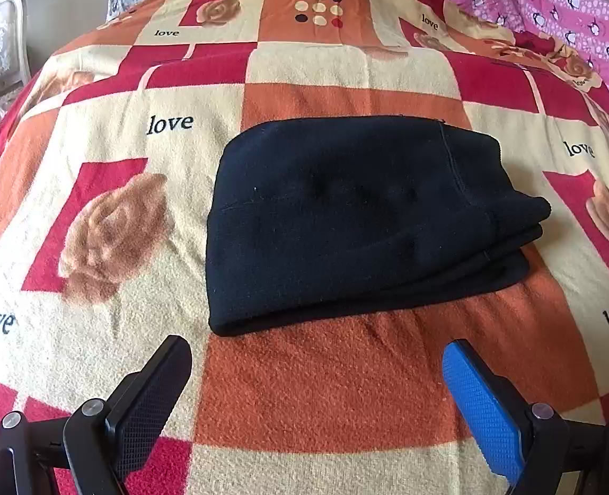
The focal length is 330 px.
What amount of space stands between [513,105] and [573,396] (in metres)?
0.35

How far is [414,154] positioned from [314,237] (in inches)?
3.79

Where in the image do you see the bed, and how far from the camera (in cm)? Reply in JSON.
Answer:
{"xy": [56, 207], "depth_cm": 25.4}

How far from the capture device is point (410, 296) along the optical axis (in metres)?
0.18

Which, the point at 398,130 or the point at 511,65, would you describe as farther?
the point at 511,65

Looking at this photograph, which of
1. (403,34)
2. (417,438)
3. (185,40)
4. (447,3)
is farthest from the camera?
(447,3)

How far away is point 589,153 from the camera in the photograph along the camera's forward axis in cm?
28.9

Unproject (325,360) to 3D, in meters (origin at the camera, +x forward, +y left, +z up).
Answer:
(0.168, -0.011, -0.061)

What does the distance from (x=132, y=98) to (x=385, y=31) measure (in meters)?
0.58

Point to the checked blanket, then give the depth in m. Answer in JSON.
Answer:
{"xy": [332, 398], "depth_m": 0.154}

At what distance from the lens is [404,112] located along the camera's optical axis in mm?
314

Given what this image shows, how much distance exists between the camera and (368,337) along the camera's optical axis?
0.574 feet

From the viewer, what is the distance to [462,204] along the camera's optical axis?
185 mm

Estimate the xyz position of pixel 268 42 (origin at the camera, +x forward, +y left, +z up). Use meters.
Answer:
(0.529, 0.071, 0.388)

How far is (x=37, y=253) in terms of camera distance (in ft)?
0.71

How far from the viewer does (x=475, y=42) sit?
672mm

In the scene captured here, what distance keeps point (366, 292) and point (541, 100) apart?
402 mm

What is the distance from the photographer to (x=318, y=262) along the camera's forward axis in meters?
0.16

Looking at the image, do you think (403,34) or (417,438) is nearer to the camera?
(417,438)

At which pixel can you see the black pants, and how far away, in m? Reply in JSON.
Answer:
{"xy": [363, 223], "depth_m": 0.174}
